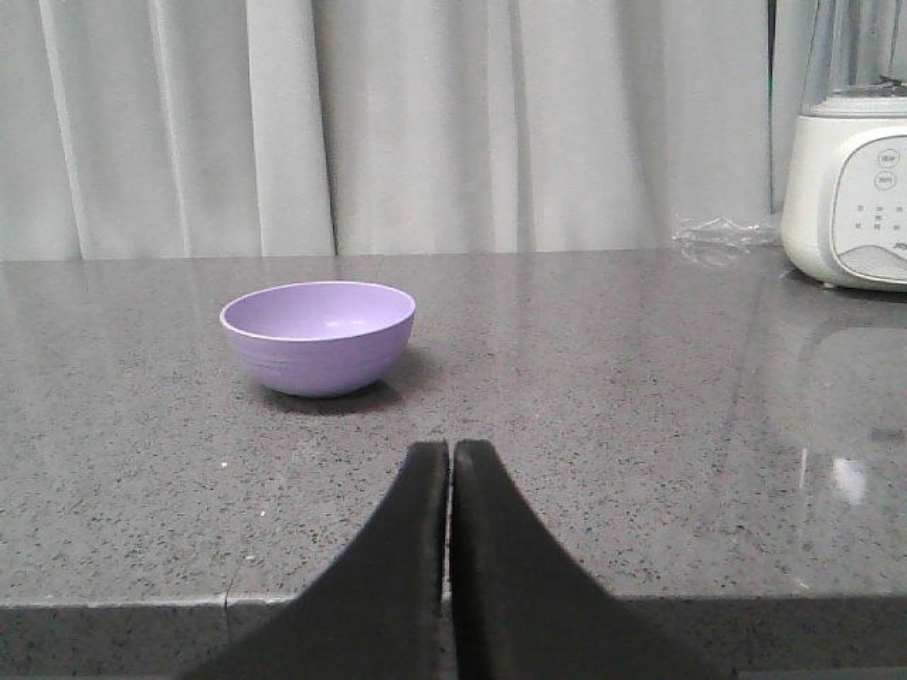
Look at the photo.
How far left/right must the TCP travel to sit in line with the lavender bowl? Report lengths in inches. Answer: left 2.8 inches
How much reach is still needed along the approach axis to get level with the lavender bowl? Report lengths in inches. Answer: 11.7 inches
